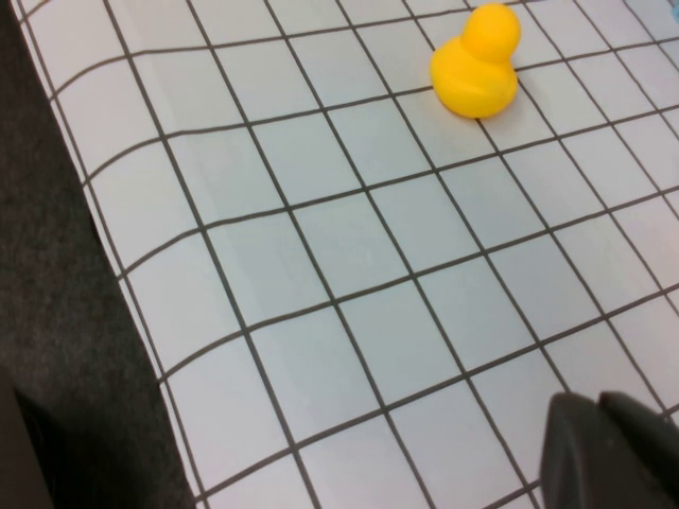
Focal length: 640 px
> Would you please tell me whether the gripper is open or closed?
Only a dark part that may be the gripper shows at the lower right edge, so I'm afraid I can't tell whether it is open or closed.
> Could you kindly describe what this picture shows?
A yellow, duck-like toy sits on a white surface with a dark grid pattern, with a dark floor at the left and a dark object at the lower right edge.
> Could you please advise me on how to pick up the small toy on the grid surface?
Grasp it gently around its rounded body, as it looks smooth and may be soft enough to squash.
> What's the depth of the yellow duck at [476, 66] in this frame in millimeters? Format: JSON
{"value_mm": 314}
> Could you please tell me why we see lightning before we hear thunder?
Light travels much faster than sound, so the flash reaches us first.
